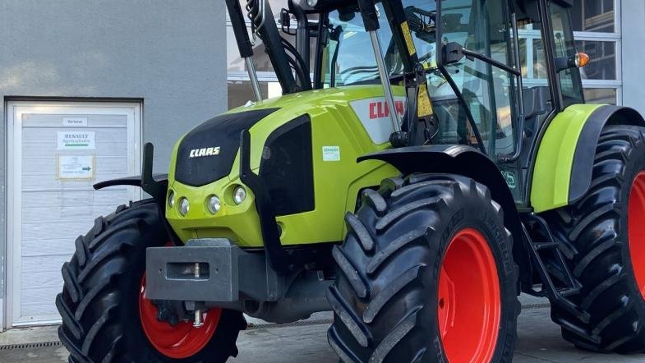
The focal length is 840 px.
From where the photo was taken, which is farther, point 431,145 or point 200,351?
point 200,351

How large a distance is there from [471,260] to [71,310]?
2094mm

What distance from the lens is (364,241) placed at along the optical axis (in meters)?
3.42

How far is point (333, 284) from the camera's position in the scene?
3.99m

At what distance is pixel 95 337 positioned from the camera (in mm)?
4332

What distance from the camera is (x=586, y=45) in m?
9.74

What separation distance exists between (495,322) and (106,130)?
495 centimetres

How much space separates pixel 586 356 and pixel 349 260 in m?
2.64

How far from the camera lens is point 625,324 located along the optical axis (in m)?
4.97

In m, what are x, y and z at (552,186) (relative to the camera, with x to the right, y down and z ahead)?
(1.38, 0.03, 4.96)

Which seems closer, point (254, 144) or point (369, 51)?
point (254, 144)

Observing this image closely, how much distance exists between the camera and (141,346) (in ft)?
14.6

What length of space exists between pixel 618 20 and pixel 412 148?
22.7ft

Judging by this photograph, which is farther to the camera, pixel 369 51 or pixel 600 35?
pixel 600 35

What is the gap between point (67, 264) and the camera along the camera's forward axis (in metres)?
4.60

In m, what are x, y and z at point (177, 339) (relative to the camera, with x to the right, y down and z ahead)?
(-0.82, 0.89, 4.78)

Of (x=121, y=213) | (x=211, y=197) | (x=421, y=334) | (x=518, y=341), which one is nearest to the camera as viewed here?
(x=421, y=334)

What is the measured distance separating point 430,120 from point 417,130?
0.08m

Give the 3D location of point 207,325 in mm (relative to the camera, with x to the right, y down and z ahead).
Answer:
(-664, 833, 4889)

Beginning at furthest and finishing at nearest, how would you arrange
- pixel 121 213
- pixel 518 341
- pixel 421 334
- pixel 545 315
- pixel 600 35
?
1. pixel 600 35
2. pixel 545 315
3. pixel 518 341
4. pixel 121 213
5. pixel 421 334

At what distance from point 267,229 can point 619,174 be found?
7.91 feet

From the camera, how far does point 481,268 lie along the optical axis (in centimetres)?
400

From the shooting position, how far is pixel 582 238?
4.93 metres
